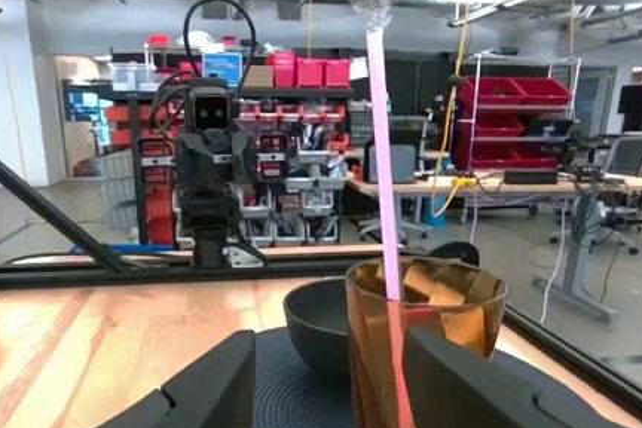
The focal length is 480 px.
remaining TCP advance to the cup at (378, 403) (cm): 13
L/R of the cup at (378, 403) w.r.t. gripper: right
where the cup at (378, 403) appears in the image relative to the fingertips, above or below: below
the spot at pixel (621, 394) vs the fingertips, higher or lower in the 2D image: lower
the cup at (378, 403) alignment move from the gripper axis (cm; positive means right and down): (5, 12)
